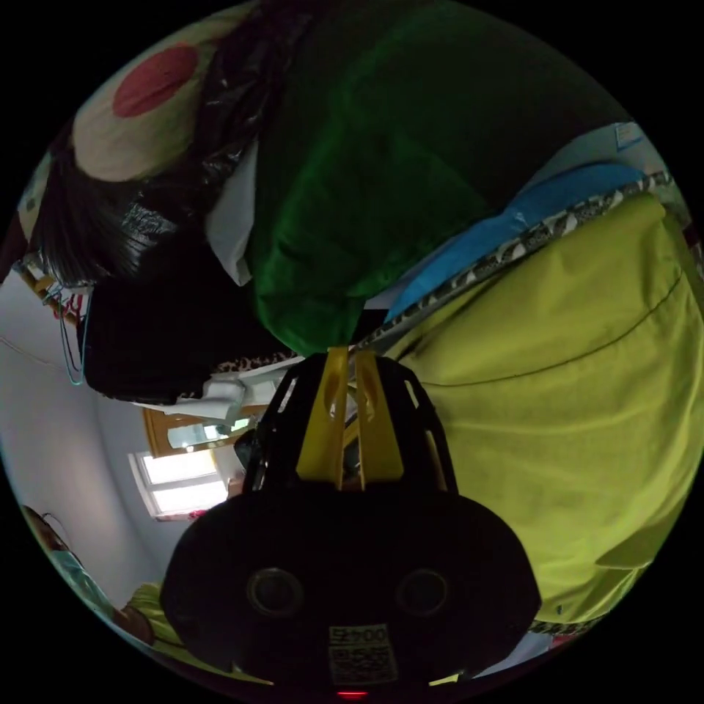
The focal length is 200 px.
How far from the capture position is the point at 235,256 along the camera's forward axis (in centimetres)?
23.5

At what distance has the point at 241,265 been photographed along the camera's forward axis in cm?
25.0
